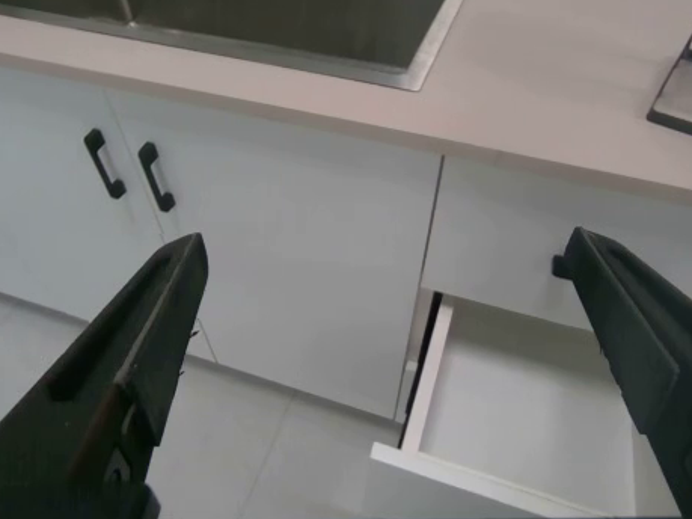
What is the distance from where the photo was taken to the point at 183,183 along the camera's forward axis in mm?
641

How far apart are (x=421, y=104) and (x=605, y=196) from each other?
0.640 feet

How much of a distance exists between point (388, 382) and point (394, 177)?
0.468 meters

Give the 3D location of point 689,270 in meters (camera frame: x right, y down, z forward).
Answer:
(0.349, 0.011, 0.490)

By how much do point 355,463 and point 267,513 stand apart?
0.198 meters

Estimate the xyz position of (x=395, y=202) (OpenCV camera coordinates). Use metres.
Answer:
(0.055, -0.063, 0.550)

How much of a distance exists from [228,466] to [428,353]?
60.9cm

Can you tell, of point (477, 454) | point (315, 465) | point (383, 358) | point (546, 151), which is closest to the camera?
point (546, 151)

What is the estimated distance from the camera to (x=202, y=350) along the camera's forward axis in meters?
1.024

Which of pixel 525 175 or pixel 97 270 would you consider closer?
pixel 525 175

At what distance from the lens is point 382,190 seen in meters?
0.542

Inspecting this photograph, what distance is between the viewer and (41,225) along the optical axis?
0.844 meters

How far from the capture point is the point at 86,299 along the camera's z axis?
1017mm

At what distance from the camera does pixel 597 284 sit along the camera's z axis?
116 mm

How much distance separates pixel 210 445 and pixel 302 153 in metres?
0.760

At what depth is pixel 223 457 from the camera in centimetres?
102.6

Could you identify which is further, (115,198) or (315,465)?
(315,465)

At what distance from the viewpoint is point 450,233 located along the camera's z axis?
21.99 inches

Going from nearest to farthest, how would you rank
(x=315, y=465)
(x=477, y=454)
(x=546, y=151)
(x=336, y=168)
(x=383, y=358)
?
(x=546, y=151), (x=336, y=168), (x=477, y=454), (x=383, y=358), (x=315, y=465)

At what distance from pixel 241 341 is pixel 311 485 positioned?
33.3 centimetres

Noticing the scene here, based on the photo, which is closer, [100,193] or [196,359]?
[100,193]

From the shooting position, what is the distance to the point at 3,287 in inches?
43.80

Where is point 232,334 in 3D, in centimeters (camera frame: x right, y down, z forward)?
(-21.3, 13.9, 92.1)
